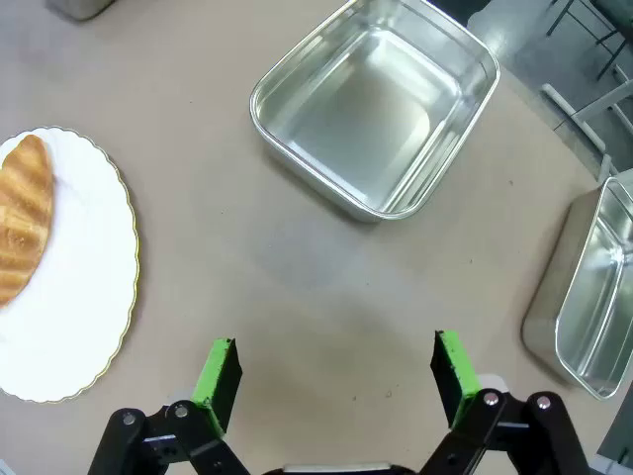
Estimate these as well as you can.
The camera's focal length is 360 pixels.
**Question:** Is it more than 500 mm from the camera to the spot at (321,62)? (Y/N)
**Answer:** N.

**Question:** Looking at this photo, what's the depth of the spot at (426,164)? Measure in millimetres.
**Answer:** It's roughly 268 mm from the lens.

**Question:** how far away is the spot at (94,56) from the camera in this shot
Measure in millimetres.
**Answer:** It's roughly 254 mm from the lens.

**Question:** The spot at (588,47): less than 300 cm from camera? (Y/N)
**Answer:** Y.

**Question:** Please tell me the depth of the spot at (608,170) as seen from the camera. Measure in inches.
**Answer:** About 51.3 in.

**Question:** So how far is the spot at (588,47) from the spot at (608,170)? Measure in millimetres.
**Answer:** roughly 884 mm

